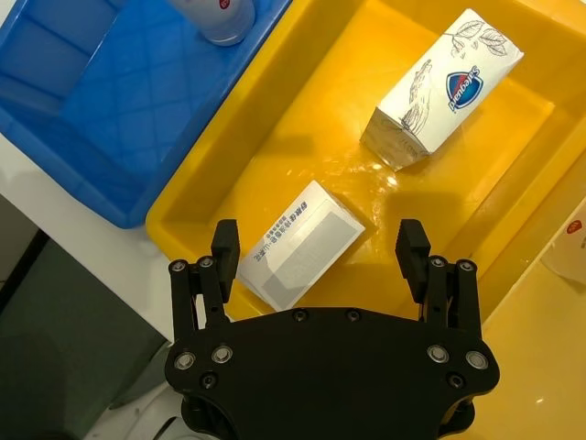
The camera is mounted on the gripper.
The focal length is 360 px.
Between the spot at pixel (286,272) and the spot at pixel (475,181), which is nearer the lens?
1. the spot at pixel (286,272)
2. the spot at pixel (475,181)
1.
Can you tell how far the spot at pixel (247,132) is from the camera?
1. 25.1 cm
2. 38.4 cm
1.
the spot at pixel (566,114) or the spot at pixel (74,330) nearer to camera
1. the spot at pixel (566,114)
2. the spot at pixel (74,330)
1.
